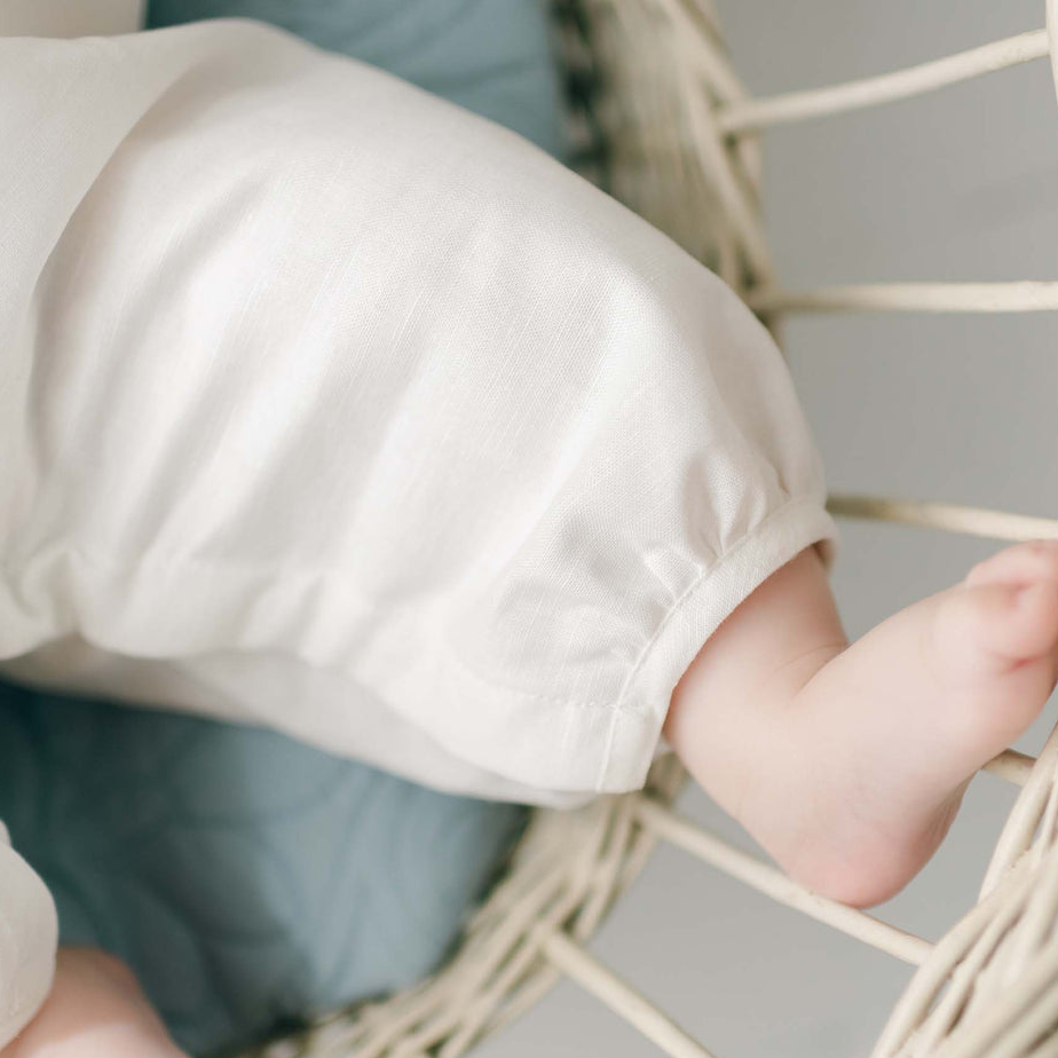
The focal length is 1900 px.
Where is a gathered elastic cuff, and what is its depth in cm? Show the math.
Pixel: (700, 626)
Edge pixels: (598, 787), (808, 497)
Size in pixels = √((808 − 598)² + (787 − 497)²) = 358 px
True size ≈ 8.1 cm
Distance = focal length × true size ÷ size in pixels = 1900 × 8.1 ÷ 358 = 43.0 cm
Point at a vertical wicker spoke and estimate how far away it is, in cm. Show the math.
Pixel: (886, 84)
Edge pixels: (721, 125), (1049, 44)
Size in pixels = √((1049 − 721)² + (125 − 44)²) = 338 px
True size ≈ 8.4 cm
Distance = focal length × true size ÷ size in pixels = 1900 × 8.4 ÷ 338 = 47.2 cm
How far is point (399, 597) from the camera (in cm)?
45.8
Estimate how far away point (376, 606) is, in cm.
46.0
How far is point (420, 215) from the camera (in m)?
0.43
